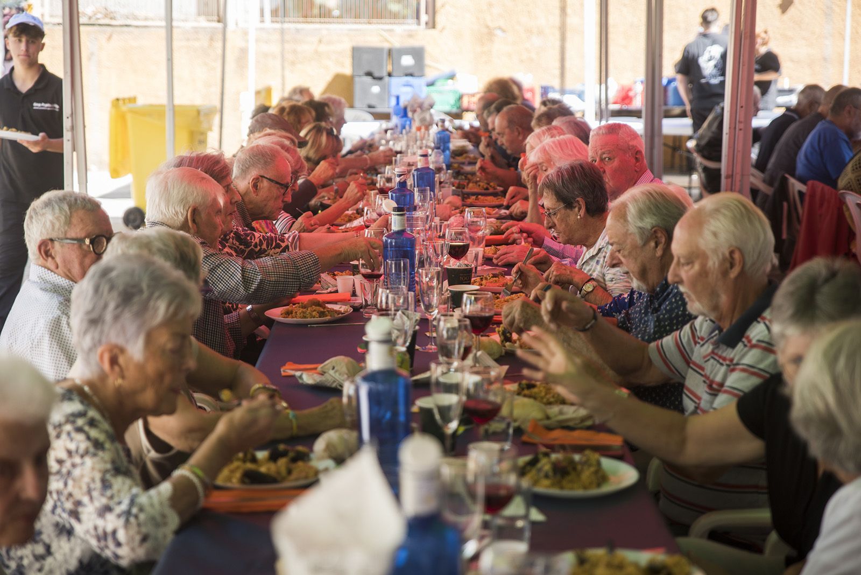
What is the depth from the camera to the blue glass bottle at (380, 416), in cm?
164.2
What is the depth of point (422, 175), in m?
5.36
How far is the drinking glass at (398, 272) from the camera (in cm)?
318.2
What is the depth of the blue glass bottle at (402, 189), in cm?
490.6
